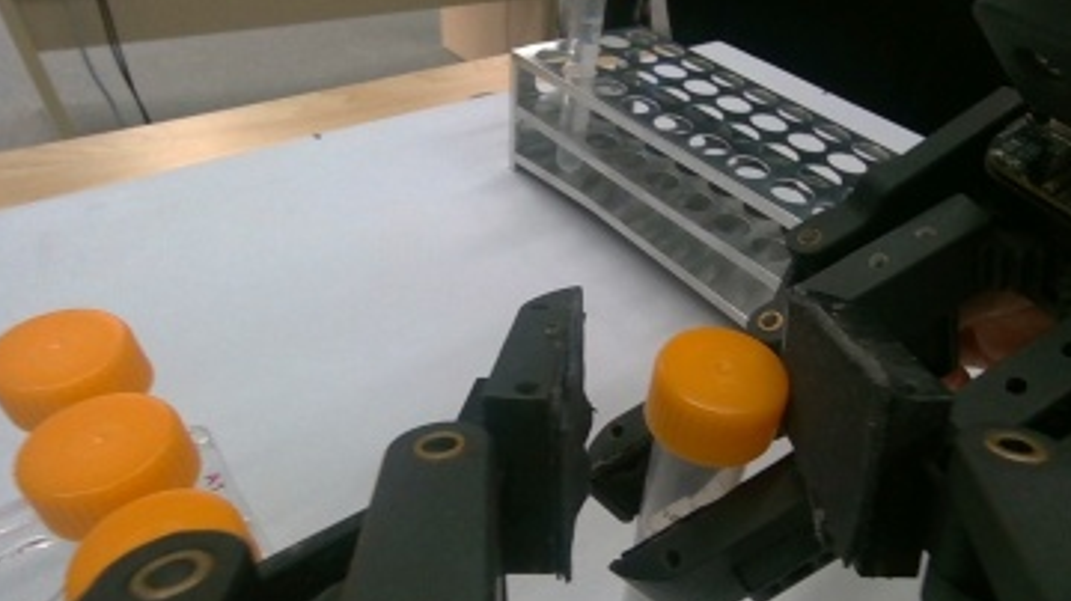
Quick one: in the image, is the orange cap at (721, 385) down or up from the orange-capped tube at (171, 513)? up
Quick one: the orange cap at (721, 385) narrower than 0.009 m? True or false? False.
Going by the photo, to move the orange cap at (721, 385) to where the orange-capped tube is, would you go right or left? left
